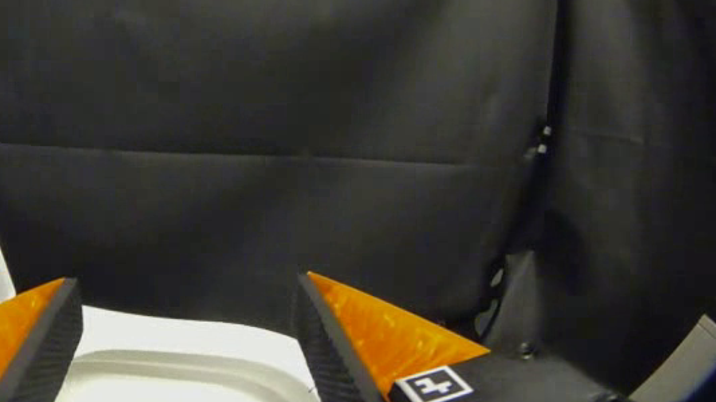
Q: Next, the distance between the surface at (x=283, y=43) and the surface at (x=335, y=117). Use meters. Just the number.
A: 0.167
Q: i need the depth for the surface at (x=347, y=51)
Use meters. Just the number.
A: 0.696
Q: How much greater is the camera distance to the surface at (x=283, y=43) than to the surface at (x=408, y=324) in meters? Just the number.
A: 0.519
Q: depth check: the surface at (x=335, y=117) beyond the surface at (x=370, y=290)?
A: no
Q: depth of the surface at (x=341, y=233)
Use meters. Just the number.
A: 0.828
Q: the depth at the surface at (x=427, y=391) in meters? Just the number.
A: 0.089
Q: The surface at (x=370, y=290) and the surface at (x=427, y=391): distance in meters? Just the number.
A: 0.846
